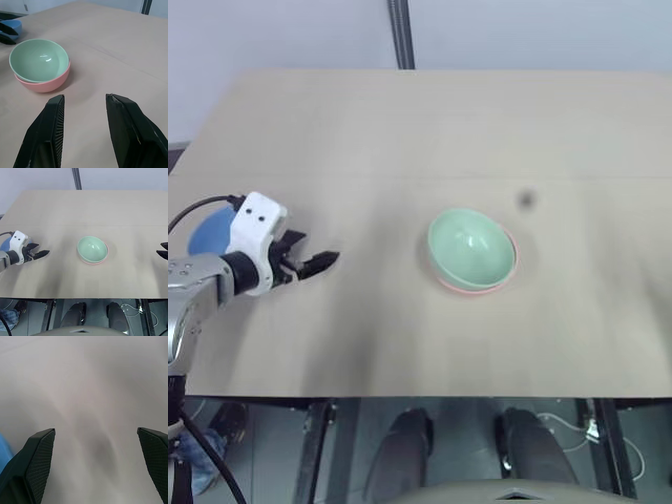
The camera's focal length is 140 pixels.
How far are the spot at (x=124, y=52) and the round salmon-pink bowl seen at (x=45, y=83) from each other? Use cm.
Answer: 28.5 cm.
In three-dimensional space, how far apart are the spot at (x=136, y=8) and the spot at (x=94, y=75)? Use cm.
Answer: 77.2 cm.
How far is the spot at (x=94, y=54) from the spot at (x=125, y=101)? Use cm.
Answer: 37.8 cm.
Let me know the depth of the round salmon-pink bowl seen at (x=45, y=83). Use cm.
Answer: 27.0 cm.
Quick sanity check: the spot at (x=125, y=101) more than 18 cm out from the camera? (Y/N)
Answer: N.
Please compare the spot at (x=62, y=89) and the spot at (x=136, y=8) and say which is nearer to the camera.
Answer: The spot at (x=62, y=89).
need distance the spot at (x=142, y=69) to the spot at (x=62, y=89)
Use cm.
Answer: 22.4 cm.
